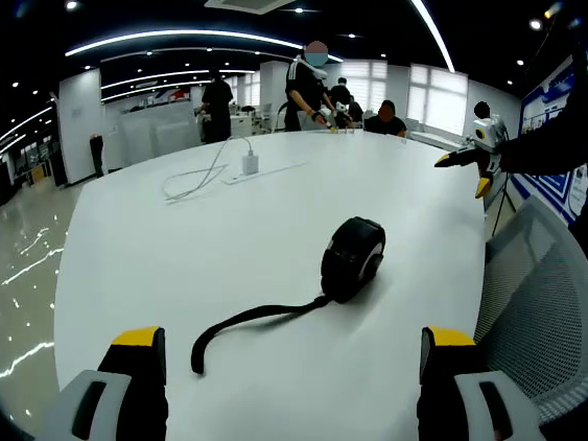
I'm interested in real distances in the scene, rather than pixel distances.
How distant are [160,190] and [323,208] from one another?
428 mm

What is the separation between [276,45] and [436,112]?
4222 mm

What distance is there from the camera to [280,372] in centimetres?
16.4

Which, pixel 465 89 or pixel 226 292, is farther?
pixel 465 89

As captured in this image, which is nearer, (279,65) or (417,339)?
(417,339)

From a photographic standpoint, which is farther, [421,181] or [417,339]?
[421,181]

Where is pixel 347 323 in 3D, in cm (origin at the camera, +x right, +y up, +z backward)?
(5.7, -11.0, -21.3)

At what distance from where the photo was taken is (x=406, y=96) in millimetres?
4335

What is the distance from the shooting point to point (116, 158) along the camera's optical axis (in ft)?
2.562

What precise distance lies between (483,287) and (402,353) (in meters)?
0.207

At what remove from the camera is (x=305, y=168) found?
2.214 ft

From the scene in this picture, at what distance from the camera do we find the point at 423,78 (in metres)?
3.849

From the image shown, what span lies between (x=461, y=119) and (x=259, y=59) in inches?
217.09

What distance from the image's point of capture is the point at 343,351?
7.24 inches

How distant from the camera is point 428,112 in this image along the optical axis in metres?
4.115

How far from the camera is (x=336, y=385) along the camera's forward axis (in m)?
0.155

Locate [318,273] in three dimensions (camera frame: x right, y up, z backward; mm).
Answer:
(31, -69, -284)
